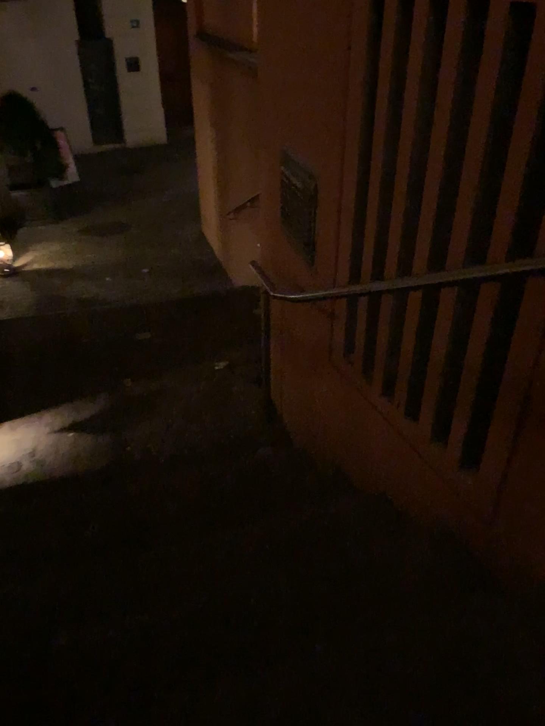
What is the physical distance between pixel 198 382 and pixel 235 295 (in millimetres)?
1395

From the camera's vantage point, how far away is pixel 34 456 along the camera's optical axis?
3088 mm

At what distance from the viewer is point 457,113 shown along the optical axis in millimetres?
1439

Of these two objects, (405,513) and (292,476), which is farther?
(292,476)

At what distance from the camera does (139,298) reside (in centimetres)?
475

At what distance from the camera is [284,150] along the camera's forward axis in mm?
2506

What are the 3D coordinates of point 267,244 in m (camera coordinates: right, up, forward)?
(-0.02, 0.52, 2.81)

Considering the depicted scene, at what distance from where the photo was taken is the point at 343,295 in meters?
2.06

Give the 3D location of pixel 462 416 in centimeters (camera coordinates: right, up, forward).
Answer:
(53, -17, 165)

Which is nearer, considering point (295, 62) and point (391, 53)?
point (391, 53)

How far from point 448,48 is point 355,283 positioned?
75cm

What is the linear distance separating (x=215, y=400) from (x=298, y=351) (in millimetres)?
1050

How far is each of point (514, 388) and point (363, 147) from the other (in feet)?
2.83

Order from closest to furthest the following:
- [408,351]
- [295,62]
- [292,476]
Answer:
[408,351] → [295,62] → [292,476]

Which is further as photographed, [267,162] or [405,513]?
[267,162]

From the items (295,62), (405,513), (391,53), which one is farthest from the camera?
(295,62)

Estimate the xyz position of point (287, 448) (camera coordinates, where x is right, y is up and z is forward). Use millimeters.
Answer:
(76, -459, 2957)

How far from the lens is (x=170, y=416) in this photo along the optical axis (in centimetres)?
338

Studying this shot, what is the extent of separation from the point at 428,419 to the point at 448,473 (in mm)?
166

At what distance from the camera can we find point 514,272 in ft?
4.34

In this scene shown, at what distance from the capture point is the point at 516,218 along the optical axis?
1295mm

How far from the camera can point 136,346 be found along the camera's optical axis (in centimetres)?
409

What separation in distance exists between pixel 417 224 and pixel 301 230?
815 millimetres
